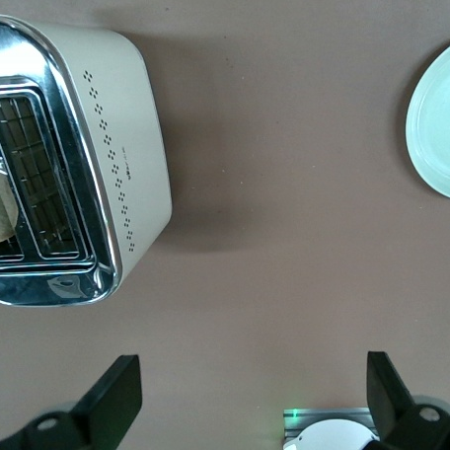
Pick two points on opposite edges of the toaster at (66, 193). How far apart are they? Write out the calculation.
True size ≈ 24.8 cm
Edge pixels: (66, 26), (66, 304)
Size in the image = 304 - 26 = 278 px
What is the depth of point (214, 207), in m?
0.51
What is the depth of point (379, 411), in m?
0.13
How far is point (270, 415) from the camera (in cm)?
66.9
